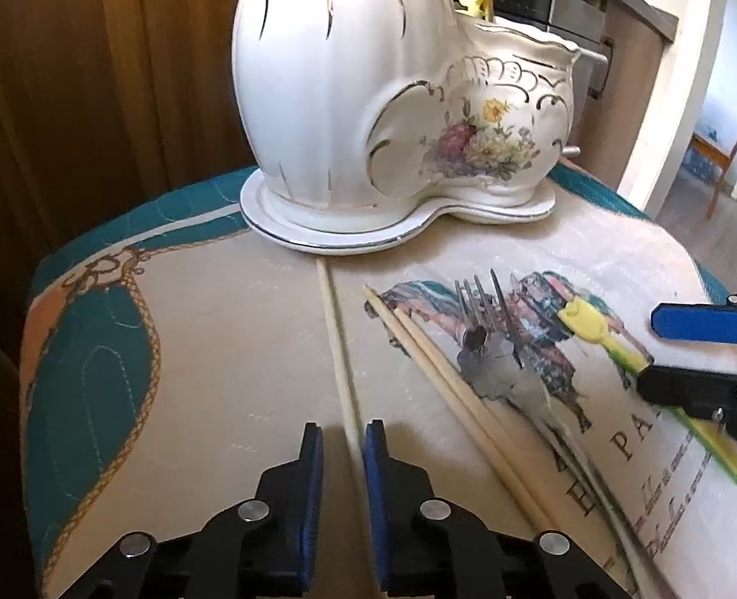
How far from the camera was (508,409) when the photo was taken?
140 millimetres

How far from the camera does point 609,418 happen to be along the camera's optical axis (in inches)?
5.47

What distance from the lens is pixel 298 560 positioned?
63 mm

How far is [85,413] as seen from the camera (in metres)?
0.12

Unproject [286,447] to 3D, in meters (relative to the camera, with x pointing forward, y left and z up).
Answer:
(0.123, 0.027, -0.050)

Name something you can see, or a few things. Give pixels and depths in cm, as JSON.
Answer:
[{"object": "yellow plastic scoop", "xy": [591, 321], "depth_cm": 17.7}, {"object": "single pale wooden chopstick", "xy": [338, 359], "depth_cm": 15.1}, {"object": "steel fork", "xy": [497, 328], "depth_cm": 16.9}, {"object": "printed placemat", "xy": [244, 379], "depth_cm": 14.0}, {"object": "white ceramic holder", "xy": [377, 112], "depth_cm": 12.7}]

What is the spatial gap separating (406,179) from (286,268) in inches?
2.75

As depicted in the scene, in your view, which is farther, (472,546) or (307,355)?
(307,355)

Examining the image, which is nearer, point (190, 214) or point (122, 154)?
point (190, 214)

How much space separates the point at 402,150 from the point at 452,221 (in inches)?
3.30

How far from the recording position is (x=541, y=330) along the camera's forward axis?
0.561 feet

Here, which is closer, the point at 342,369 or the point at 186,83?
the point at 342,369

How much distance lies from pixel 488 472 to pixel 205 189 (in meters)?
0.22

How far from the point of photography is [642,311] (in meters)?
0.19

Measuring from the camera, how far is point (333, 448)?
12.5cm

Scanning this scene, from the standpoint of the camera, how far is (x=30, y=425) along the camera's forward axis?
11.2 centimetres

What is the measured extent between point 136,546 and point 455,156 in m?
0.18

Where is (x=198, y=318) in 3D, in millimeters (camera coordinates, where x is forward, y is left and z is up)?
(158, 73, -7)
